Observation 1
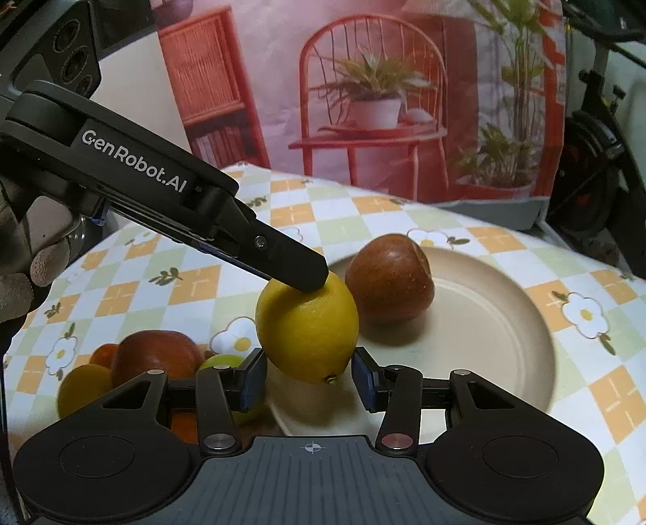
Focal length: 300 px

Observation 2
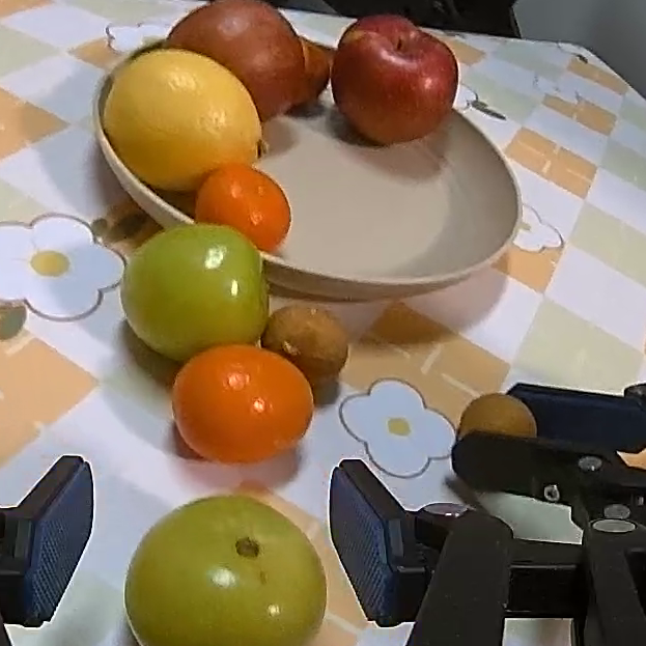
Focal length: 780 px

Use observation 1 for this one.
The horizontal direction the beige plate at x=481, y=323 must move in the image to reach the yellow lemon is left.
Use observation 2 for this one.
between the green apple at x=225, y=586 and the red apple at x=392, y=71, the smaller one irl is the green apple.
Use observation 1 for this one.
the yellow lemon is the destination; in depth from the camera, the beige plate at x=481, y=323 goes closer
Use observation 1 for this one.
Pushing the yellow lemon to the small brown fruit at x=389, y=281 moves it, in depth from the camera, farther
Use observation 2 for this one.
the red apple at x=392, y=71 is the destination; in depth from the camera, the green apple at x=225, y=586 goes farther
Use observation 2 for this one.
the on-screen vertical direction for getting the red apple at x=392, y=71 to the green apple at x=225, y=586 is down
